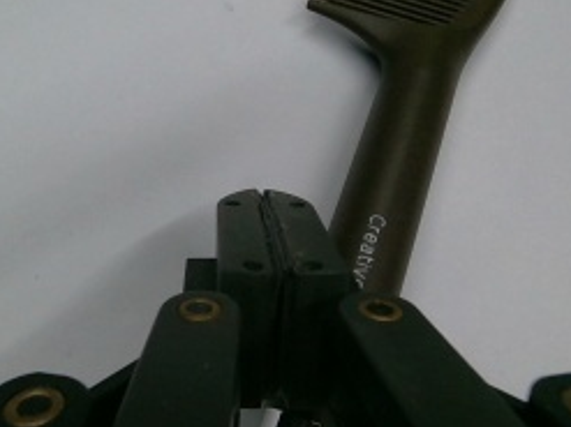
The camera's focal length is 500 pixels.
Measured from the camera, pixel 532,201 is 13.9 centimeters away.
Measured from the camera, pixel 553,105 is 15.2 centimeters away.
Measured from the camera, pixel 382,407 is 6.0 centimeters away.
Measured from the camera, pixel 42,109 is 12.4 centimeters away.
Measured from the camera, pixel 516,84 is 15.3 centimeters away.
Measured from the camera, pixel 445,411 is 5.5 centimeters away.
